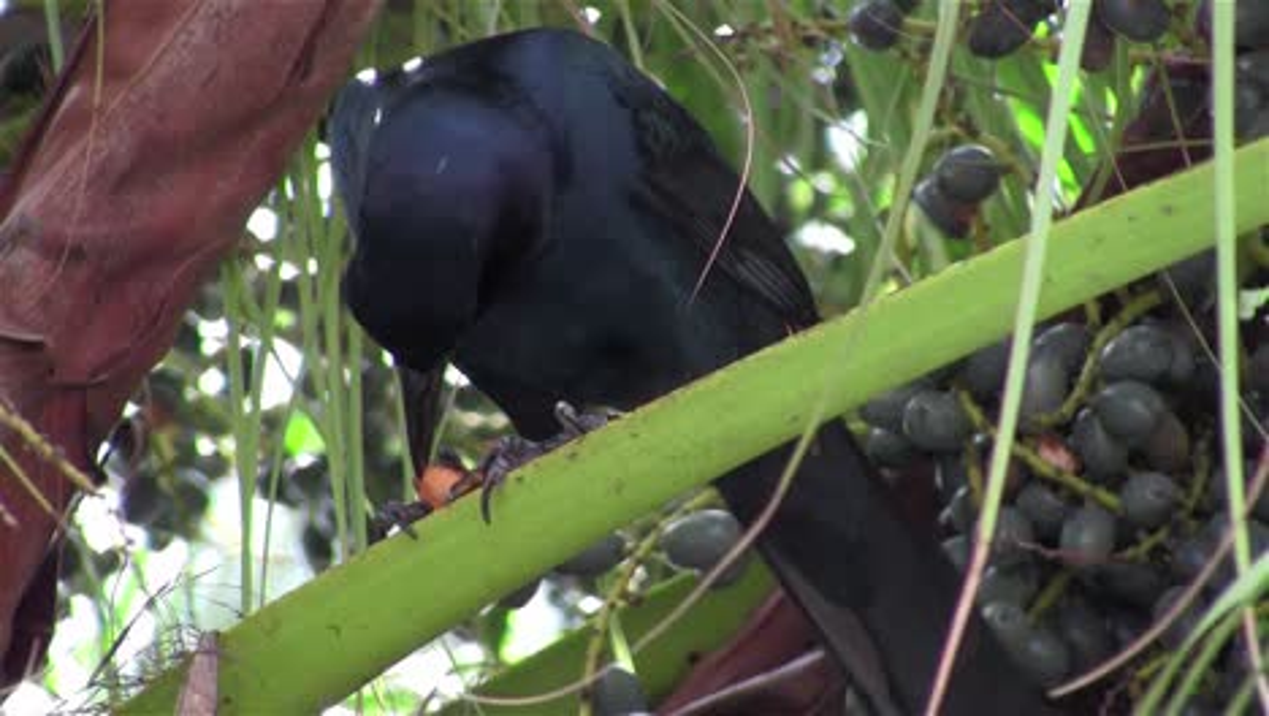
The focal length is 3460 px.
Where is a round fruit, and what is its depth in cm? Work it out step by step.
Pixel: (1129, 410)
Edges: (1096, 397), (1156, 421)
Span in the image = sqrt((1156 - 1096)**2 + (421 - 397)**2) = 65 px
Real span ~ 1.9 cm
Depth = focal length * real span / span in the image = 3460 * 1.9 / 65 = 101.1 cm
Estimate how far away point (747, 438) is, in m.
0.863
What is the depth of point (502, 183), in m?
1.227
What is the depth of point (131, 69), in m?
1.010
